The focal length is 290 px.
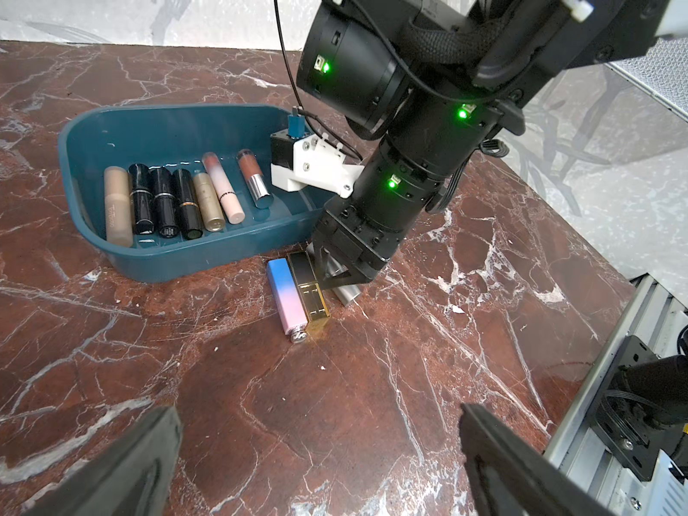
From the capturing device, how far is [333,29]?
159 mm

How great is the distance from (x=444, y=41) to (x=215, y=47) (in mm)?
500

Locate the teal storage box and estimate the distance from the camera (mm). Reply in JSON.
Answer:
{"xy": [173, 263], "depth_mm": 225}

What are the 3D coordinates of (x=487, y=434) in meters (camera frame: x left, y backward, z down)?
(-0.038, -0.083, 0.045)

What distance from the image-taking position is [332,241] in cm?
23.6

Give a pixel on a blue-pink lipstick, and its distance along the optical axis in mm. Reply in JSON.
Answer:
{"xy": [285, 295], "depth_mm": 275}

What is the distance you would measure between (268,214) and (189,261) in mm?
124

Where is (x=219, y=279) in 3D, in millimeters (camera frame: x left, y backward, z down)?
(124, -276, 20)

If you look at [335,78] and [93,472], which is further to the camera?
[335,78]

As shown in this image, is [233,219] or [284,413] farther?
[233,219]

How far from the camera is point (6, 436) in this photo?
0.166 m

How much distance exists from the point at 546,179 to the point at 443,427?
0.611m

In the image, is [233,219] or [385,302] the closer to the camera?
[233,219]

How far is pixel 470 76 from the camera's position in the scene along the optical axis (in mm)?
162

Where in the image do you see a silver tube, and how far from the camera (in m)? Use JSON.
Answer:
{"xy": [347, 293], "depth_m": 0.306}

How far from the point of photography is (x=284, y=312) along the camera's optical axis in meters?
0.267

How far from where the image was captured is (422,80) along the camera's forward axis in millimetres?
177

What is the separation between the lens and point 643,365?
393mm

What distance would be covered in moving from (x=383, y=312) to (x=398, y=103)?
0.209 m

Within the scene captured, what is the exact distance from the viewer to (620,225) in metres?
0.619
